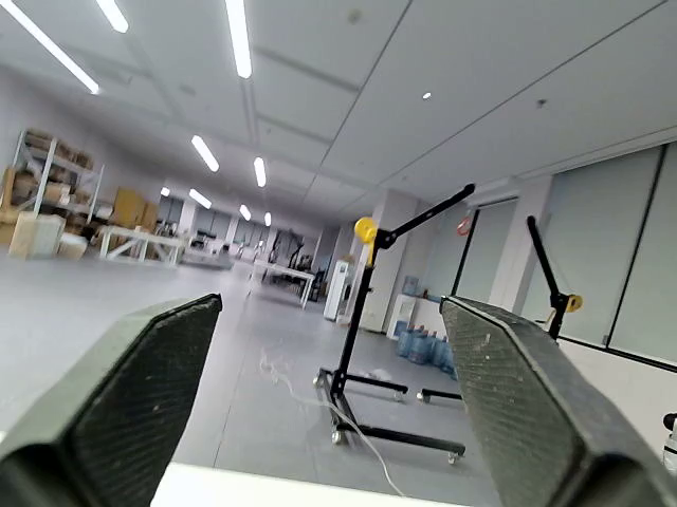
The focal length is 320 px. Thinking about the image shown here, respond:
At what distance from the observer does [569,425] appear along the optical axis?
0.163ft

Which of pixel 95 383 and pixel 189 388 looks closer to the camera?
pixel 95 383

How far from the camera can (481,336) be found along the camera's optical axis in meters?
0.076

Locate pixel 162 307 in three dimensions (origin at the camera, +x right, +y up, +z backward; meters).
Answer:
(-0.040, -0.007, -0.073)

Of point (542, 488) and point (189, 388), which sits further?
point (189, 388)

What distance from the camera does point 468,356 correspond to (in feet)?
0.272

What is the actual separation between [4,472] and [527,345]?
0.277 feet

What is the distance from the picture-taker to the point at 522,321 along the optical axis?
6.9 centimetres

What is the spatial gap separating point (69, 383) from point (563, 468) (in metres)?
0.080

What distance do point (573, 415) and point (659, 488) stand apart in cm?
1.3

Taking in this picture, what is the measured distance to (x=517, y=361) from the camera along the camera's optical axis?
6.2 cm

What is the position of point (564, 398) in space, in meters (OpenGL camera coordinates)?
(0.037, -0.020, -0.053)

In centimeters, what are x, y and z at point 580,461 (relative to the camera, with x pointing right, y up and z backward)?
(3.6, -2.7, -4.7)

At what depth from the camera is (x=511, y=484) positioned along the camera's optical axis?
0.210 ft

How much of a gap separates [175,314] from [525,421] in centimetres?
7.5

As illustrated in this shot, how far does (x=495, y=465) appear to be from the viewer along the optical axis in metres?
0.070

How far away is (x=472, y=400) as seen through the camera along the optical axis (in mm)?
81

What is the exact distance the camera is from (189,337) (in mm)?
80

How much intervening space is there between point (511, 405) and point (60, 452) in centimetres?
7.5
